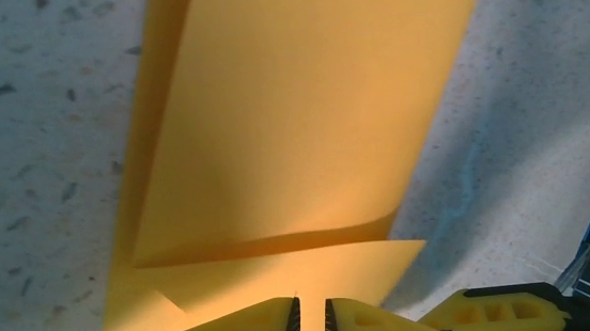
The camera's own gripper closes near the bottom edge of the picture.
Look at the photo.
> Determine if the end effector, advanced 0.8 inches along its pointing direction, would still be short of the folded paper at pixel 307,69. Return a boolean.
true
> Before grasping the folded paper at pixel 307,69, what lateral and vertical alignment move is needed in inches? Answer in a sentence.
You point straight at the folded paper at pixel 307,69 after moving 0.1 inches to the left and 1.9 inches up.
